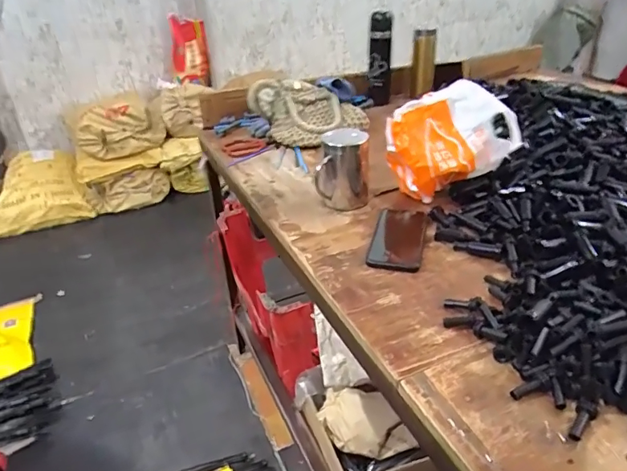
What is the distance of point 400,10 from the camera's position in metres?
2.53

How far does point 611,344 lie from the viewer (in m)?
0.46

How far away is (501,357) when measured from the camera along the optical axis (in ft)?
1.60

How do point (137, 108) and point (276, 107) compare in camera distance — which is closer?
point (276, 107)

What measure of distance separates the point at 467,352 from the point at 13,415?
4.309 ft

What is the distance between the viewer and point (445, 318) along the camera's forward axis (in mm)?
547

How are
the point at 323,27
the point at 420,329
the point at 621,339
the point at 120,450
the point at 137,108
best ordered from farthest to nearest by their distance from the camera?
the point at 323,27, the point at 137,108, the point at 120,450, the point at 420,329, the point at 621,339

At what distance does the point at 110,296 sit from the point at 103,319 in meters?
0.11

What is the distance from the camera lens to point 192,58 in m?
2.61

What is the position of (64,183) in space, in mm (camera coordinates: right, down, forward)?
(-1175, -245, 2208)

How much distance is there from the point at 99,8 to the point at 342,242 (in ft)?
7.88

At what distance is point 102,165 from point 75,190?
0.599ft

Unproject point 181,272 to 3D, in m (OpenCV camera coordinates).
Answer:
(-0.546, 0.150, 1.926)

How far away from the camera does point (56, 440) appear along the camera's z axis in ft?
4.12

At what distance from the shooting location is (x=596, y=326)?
0.47 m

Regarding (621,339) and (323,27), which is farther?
(323,27)

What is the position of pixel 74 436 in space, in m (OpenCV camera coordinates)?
(-0.649, 0.546, 1.268)

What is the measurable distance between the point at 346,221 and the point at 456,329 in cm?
27.8

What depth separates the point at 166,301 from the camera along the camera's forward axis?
1.79 m

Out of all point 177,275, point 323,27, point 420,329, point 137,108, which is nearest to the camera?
point 420,329

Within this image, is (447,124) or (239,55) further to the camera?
(239,55)

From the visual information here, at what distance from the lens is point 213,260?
1978 millimetres

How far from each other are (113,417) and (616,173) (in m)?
1.33
